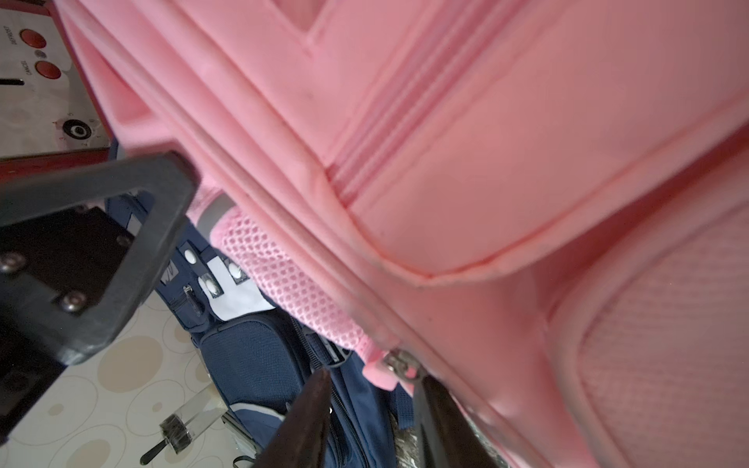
approach-axis distance from the fingertips to the grey strip located at (x=222, y=203): 0.02 meters.
end effector centering move for the grey strip located at (x=222, y=203): 0.05 meters to the left; 0.06 meters up.
